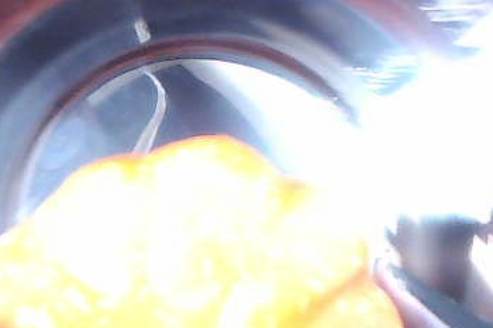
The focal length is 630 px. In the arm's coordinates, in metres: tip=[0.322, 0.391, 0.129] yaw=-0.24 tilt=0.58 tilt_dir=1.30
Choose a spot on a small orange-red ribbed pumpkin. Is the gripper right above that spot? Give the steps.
Small orange-red ribbed pumpkin: at (185, 324)
Going straight down, the gripper lands at: (181, 277)
Gap right in the picture ≈ 0.000 m
Gap up in the picture ≈ -0.008 m
Picture right, in the arm's axes = (cos(yaw), sin(yaw)) = (cos(-0.24), sin(-0.24)) = (0.971, -0.238)
Picture up, in the arm's axes = (-sin(yaw), cos(yaw)) = (0.238, 0.971)
Move = gap right * picture right + gap up * picture up = 0.000 * (0.971, -0.238) + (-0.008) * (0.238, 0.971) = (-0.002, -0.008) m
Goal = tip + move = (0.322, 0.391) + (-0.002, -0.008) = (0.320, 0.383) m
Distance to move = sqrt((-0.002)^2 + (-0.008)^2) = 0.008 m
Lined up (within 0.02 m)? 0.008 < 0.02, so yes
